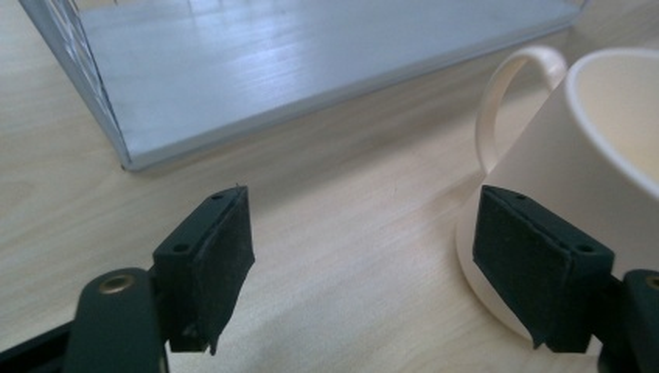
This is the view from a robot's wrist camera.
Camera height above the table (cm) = 15
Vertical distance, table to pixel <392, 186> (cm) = 0
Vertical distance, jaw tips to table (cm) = 5
